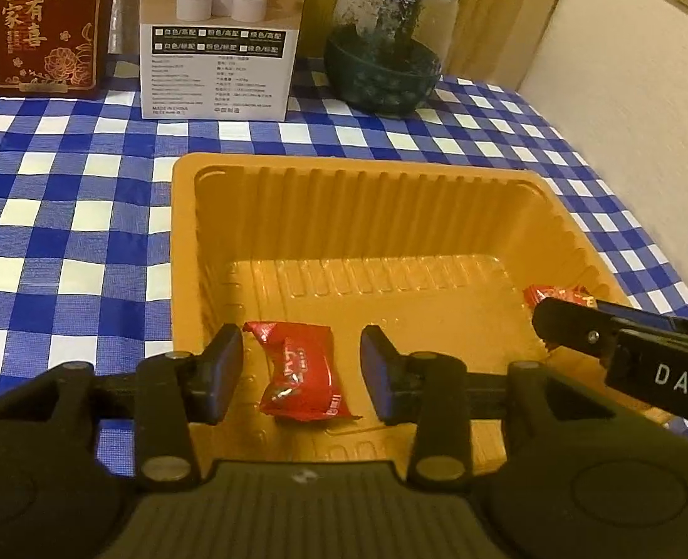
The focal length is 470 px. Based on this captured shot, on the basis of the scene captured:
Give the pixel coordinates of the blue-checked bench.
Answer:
(3, 232)

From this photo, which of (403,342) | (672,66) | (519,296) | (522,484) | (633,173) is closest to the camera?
(522,484)

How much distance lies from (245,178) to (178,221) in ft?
0.194

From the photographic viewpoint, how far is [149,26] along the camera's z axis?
1.001 feet

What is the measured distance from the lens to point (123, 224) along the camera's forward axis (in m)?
0.288

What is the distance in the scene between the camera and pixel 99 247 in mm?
271

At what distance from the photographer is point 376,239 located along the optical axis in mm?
319

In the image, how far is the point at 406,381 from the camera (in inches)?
4.03

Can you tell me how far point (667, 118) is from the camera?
0.421 meters

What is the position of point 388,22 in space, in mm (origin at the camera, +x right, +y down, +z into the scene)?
(44, -232, 379)

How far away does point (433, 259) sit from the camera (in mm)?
343

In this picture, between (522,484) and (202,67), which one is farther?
(202,67)

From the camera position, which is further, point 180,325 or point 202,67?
point 202,67

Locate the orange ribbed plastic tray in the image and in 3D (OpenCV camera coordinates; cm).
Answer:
(442, 226), at (7.1, -3.7, 33.1)

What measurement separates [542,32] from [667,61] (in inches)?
8.60

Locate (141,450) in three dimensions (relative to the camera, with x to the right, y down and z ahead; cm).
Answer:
(-3.1, 2.8, 6.6)

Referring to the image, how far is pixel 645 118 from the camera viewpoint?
0.450 m

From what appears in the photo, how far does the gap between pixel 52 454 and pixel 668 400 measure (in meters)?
0.157

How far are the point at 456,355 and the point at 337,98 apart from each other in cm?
30.5
